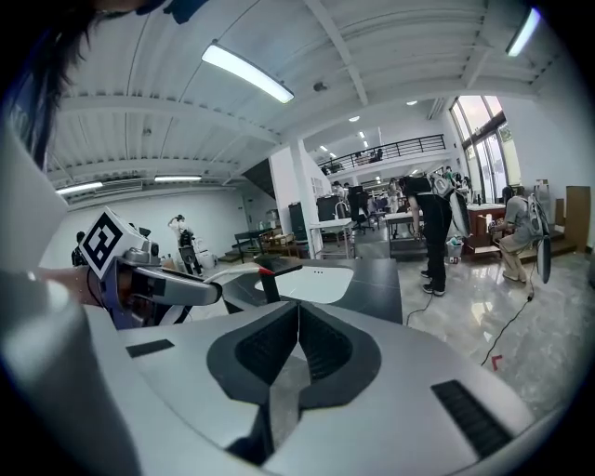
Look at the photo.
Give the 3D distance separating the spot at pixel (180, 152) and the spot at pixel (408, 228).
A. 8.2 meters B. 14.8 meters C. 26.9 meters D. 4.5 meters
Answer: D.
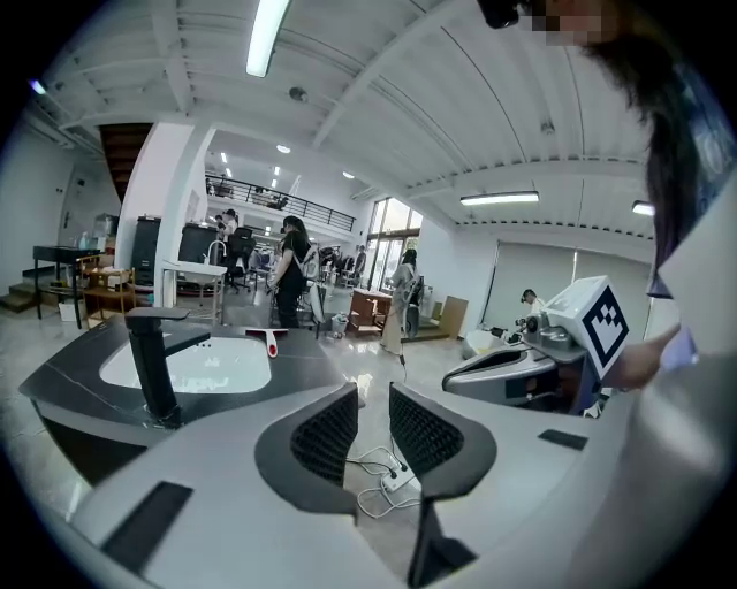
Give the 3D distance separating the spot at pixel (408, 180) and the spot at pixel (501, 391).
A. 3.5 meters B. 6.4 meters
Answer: A.
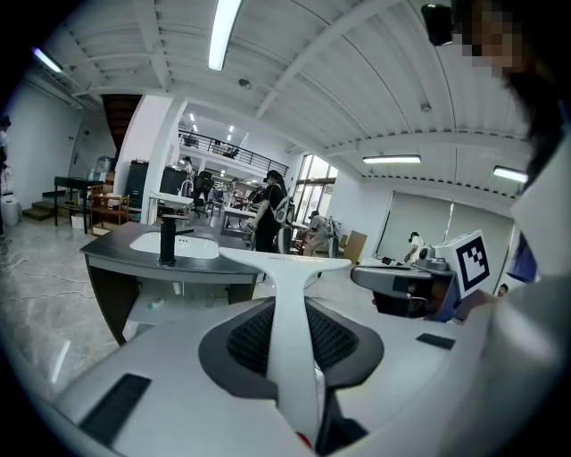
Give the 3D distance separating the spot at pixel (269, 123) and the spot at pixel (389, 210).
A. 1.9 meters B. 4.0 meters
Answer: B.
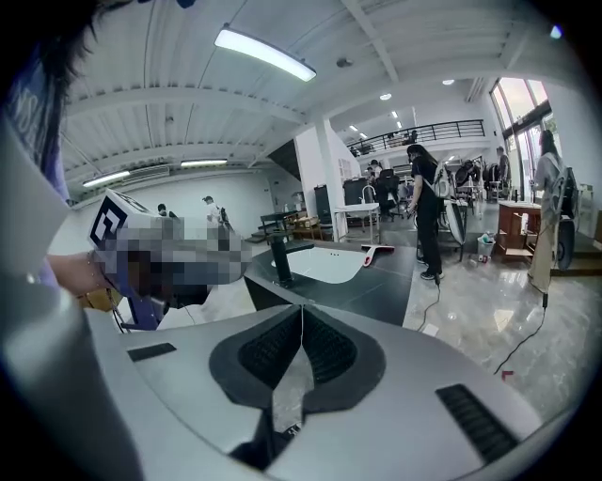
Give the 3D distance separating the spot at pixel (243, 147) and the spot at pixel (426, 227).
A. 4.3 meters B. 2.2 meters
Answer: A.
